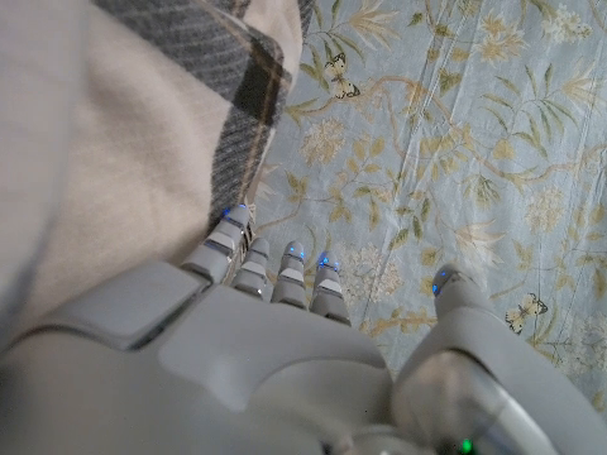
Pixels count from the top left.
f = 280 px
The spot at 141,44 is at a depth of 0.118 m.
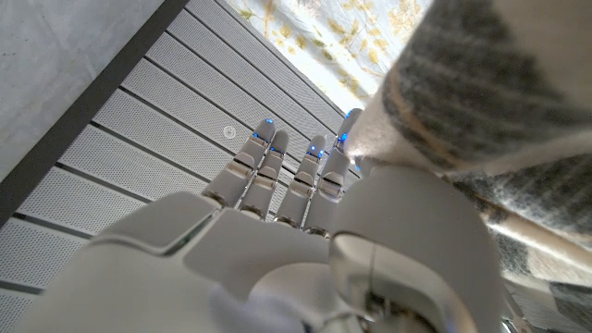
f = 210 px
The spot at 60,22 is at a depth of 0.644 m.
